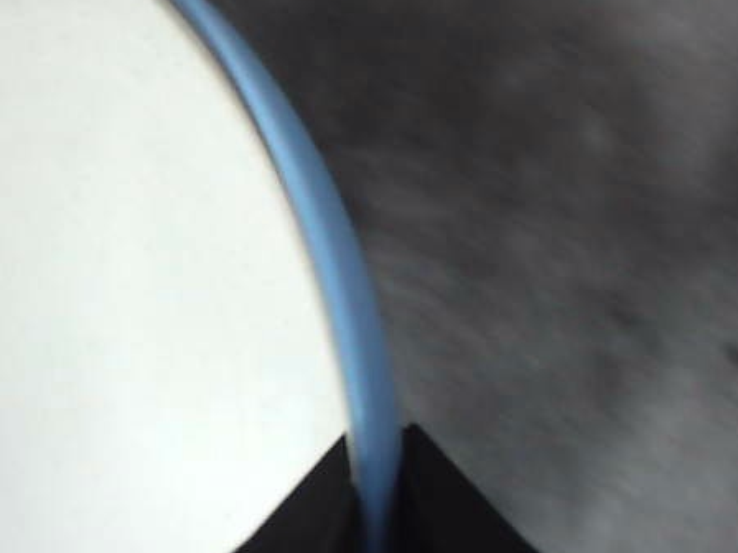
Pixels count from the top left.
### What depth would a depth sensor at the camera report for the spot at (x=527, y=88)?
A) 6.8 inches B) 23.7 inches C) 10.3 inches D) 15.6 inches
A

### Guess how far the spot at (x=122, y=484) is from the lens.
A) 7.0 inches B) 3.4 inches C) 1.7 inches D) 14.2 inches
A

### Distance between the spot at (x=208, y=374) and the spot at (x=656, y=160) please
A) 4.2 inches B) 21.5 inches C) 7.2 inches D) 12.4 inches
A

### Can you measure the spot at (x=529, y=37) to the spot at (x=122, y=484)?
A) 8.2 inches B) 5.6 inches
B

### i need the depth for the spot at (x=616, y=234)
A) 6.5 inches B) 11.0 inches
A

### The spot at (x=616, y=234) from the spot at (x=527, y=88), distance?
A) 1.6 inches B) 0.7 inches
A

### Range to the spot at (x=529, y=37)?
A) 11.0 inches B) 6.7 inches
B

### Could you check if the spot at (x=656, y=160) is closer to the camera than 3 inches?
A) Yes B) No
B

